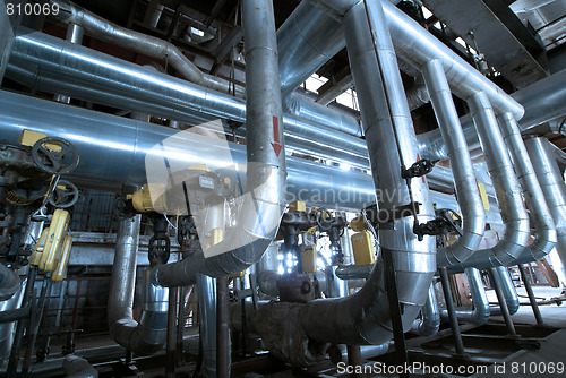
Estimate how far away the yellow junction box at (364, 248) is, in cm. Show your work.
Edge pixels: (360, 231), (365, 265)
Actual size: about 23.2 cm
Size in pixels = sqrt((365 - 360)^2 + (265 - 231)^2) = 34 px
Focal length: about 290 px
Depth = focal length * actual size / size in pixels = 290 * 23.2 / 34 = 197.9 cm
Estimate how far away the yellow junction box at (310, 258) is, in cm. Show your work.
Edge pixels: (308, 244), (310, 273)
Actual size: about 26.0 cm
Size in pixels = sqrt((310 - 308)^2 + (273 - 244)^2) = 29 px
Depth = focal length * actual size / size in pixels = 290 * 26.0 / 29 = 260.0 cm
